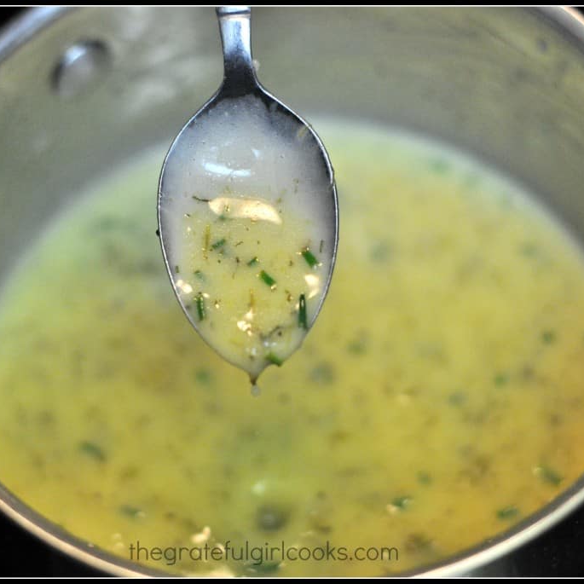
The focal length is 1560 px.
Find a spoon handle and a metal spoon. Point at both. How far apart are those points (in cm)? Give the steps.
Spoon handle: at (237, 49), depth ≈ 35.8 cm
Metal spoon: at (259, 187), depth ≈ 36.8 cm
Offset in the image plane ≈ 3.1 cm
Depth offset = 36.8 - 35.8 = 1.0 cm
Distance = √(offset in the image plane² + depth offset²) = √(3.1² + 1.0²) = 3.3 cm
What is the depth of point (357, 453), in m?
0.388
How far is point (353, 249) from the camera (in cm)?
43.4
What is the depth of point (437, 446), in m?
0.391
